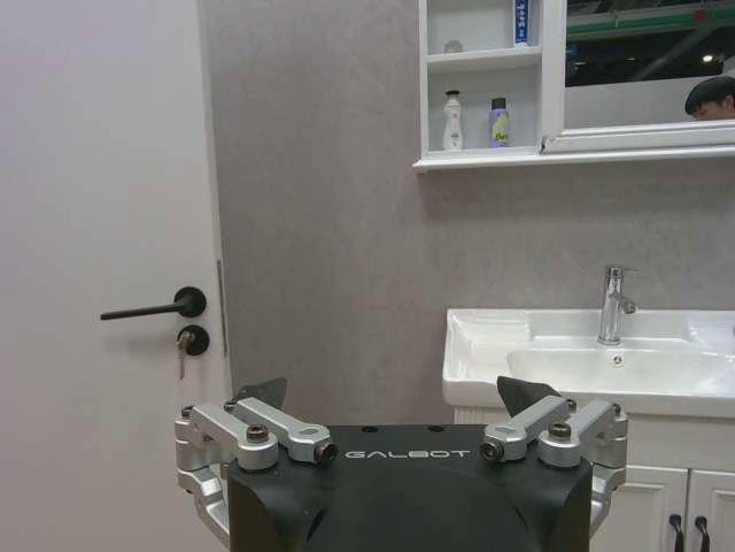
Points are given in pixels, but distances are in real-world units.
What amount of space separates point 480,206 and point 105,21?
2.850 ft

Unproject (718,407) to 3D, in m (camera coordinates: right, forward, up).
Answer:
(0.545, 0.698, -0.196)

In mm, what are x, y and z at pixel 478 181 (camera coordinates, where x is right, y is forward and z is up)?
(279, 1159, 261)

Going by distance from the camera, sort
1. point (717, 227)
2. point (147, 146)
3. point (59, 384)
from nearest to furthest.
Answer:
1. point (147, 146)
2. point (59, 384)
3. point (717, 227)

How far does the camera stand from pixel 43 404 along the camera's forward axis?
76.6cm

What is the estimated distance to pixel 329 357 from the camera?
1.301 meters

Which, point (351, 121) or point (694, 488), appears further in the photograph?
point (351, 121)

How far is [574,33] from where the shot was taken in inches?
38.75

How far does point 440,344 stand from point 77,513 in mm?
874

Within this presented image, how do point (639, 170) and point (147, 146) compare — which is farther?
point (639, 170)

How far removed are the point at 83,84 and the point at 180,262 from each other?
11.93 inches

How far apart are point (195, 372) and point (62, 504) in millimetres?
367

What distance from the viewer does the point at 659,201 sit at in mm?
1090

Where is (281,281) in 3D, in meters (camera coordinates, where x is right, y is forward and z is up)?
(-0.252, 1.292, 0.004)

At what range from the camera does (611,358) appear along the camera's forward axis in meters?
1.043

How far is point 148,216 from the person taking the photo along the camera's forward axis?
0.704 meters

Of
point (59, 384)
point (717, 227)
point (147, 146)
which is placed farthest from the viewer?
point (717, 227)

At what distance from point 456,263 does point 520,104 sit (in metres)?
0.429

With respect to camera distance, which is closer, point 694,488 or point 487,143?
point 694,488

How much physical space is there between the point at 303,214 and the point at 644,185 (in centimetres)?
87.2

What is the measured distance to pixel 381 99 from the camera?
3.857 feet

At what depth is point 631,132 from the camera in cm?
97.7

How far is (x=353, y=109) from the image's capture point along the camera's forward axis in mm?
1192
